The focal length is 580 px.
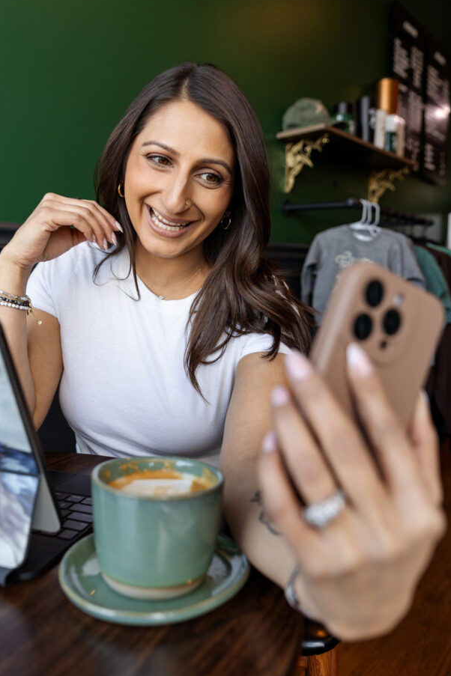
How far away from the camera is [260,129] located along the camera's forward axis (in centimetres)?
124

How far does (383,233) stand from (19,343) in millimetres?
1932

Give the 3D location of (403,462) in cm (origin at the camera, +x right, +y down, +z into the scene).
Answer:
(12, 9, 40)

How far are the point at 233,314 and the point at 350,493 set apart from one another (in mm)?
831

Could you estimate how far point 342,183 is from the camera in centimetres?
336

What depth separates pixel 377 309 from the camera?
425 millimetres

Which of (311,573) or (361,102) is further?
(361,102)

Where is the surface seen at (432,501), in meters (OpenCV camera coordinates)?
(0.14, 0.11, 0.41)

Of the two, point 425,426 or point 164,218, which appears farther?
point 164,218

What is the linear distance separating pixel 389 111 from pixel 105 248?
106 inches

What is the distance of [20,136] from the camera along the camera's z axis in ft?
5.51

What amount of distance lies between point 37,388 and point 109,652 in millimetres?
816

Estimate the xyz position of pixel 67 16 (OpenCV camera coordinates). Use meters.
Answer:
(-0.48, -0.97, 1.74)

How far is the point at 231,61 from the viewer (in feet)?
8.03

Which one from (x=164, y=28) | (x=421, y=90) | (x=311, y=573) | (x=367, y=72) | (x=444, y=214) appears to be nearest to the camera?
(x=311, y=573)

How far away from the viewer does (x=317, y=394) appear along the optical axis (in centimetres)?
41

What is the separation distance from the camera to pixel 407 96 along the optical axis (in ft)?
12.6

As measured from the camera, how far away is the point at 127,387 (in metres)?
1.24

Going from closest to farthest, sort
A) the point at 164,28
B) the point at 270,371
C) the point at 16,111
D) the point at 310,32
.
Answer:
the point at 270,371, the point at 16,111, the point at 164,28, the point at 310,32

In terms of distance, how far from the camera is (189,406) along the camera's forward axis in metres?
1.22

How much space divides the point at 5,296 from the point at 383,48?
3330 mm

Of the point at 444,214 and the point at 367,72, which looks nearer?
the point at 367,72

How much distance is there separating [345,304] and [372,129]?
3.09m
